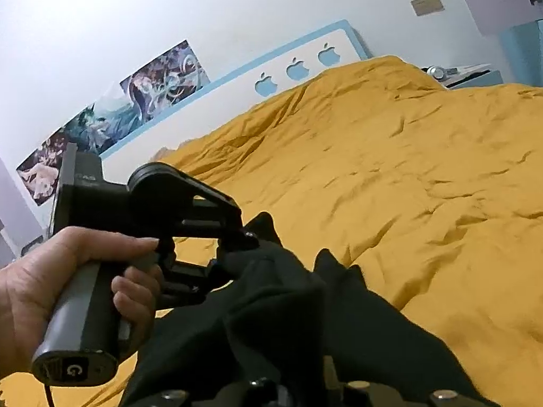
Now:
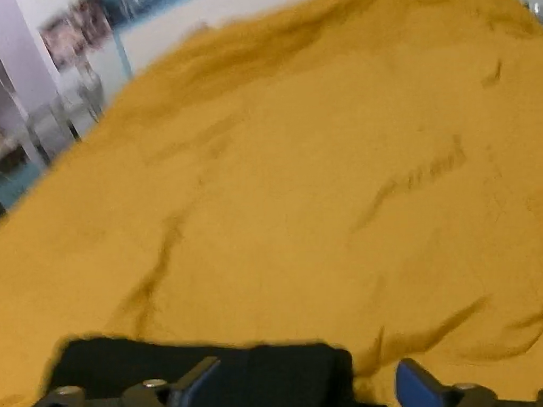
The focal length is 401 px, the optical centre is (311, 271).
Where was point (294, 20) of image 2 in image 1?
[242, 131]
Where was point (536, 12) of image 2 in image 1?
[433, 73]
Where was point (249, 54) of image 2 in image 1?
[211, 166]
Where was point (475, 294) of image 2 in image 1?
[393, 216]
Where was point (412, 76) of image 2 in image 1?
[343, 147]
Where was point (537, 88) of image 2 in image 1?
[427, 125]
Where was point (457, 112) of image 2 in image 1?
[375, 156]
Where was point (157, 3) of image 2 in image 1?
[119, 134]
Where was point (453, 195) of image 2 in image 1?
[377, 190]
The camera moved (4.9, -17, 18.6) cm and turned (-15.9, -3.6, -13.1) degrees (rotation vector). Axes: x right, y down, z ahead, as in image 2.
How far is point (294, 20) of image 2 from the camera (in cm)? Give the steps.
Same point in image 1: (242, 131)
Lens distortion: too large to triangulate
Depth by eye ≈ 114.3 cm
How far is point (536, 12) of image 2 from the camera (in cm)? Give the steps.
Same point in image 1: (433, 73)
Lens distortion: too large to triangulate
Depth by eye ≈ 97.2 cm
